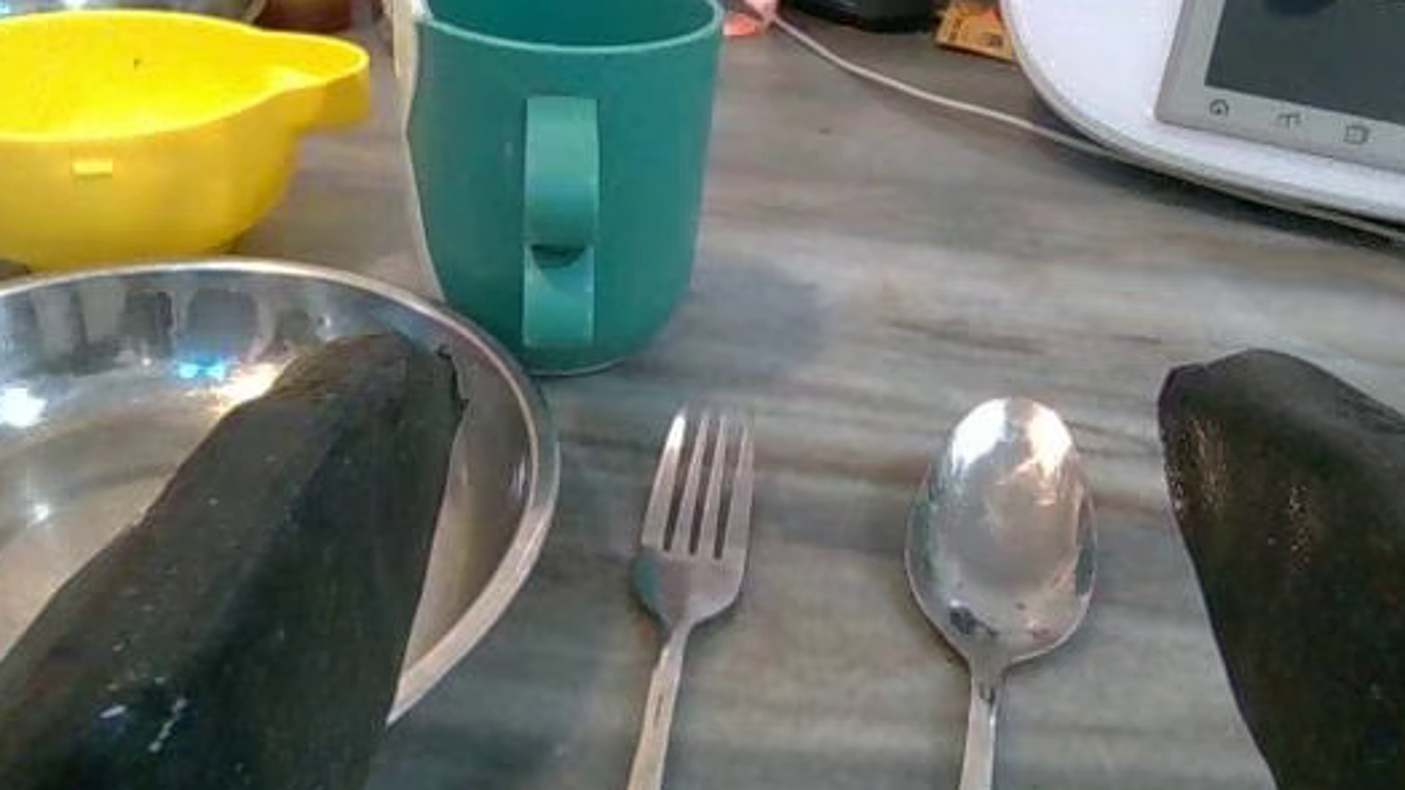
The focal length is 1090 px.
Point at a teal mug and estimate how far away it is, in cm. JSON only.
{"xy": [560, 79], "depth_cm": 23.6}
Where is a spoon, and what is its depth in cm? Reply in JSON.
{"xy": [999, 520], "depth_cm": 23.4}
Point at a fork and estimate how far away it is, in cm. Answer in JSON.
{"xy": [691, 561], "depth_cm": 23.5}
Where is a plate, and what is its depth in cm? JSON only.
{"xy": [30, 413], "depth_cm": 24.2}
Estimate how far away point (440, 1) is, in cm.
27.6
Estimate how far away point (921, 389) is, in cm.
30.3
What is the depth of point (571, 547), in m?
0.237
